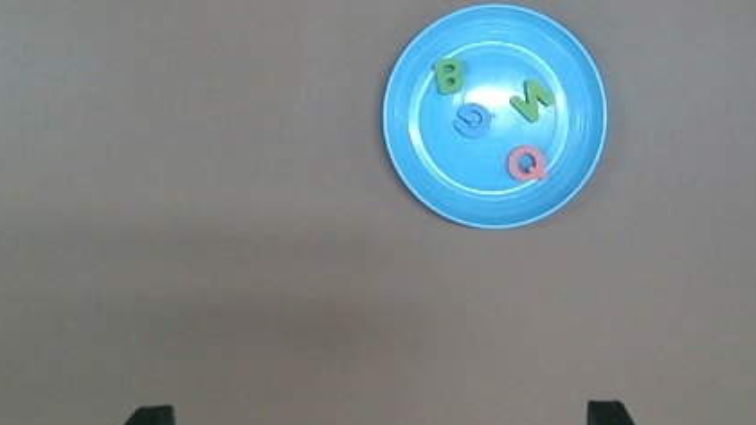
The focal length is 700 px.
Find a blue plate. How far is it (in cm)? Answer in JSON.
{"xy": [492, 103], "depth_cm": 63.2}
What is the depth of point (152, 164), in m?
0.641
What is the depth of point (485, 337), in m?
0.641
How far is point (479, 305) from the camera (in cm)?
64.1
